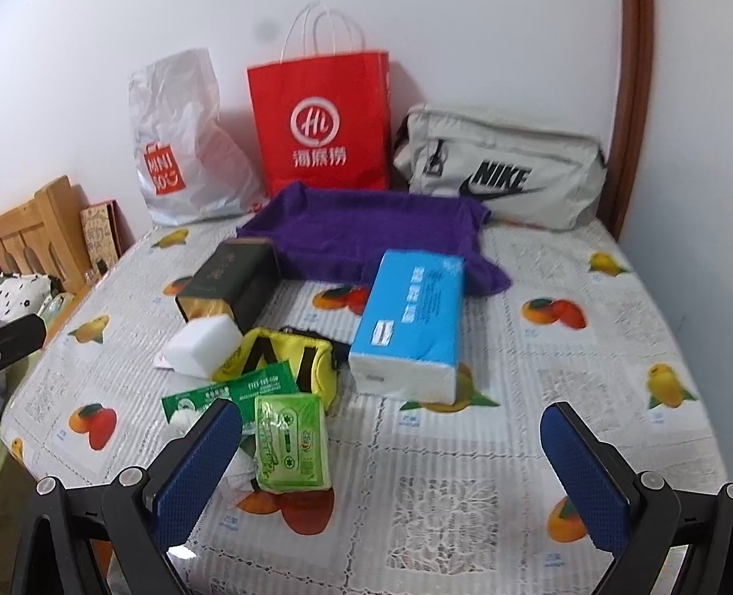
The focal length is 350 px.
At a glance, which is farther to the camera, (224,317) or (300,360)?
(300,360)

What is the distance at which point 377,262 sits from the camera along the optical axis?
410 millimetres

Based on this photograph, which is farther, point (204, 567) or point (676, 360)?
point (676, 360)

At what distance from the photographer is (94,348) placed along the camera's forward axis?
37.4 centimetres

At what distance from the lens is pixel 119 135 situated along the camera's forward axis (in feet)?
2.208

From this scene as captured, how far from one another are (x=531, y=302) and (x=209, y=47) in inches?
30.25

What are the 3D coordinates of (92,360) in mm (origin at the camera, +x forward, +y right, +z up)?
(356, -363, -80)

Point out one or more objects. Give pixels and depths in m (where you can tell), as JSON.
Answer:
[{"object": "lime tissue packet", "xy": [291, 442], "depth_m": 0.236}, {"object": "yellow pouch", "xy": [293, 356]}]

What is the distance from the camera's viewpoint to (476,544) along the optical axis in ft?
0.636

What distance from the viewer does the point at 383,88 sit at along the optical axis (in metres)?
0.516

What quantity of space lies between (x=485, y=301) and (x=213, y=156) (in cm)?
49.9

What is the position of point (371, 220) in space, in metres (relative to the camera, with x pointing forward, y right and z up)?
(0.561, 0.007, 0.125)

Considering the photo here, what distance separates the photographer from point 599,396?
27.5 centimetres

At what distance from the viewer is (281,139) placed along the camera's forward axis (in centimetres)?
56.4

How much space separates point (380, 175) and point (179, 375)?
0.452 meters

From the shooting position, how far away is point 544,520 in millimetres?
197

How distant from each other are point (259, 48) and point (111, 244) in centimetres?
67.5

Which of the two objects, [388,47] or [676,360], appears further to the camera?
[388,47]
